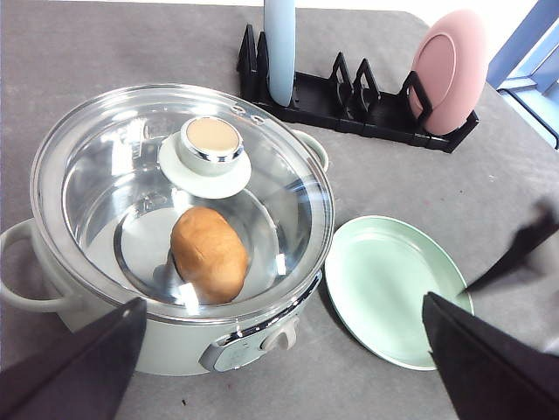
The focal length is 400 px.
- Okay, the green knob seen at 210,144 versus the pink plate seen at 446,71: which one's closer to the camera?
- the green knob
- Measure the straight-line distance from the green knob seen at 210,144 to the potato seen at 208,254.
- about 3.9 inches
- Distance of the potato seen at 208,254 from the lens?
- about 13.3 inches
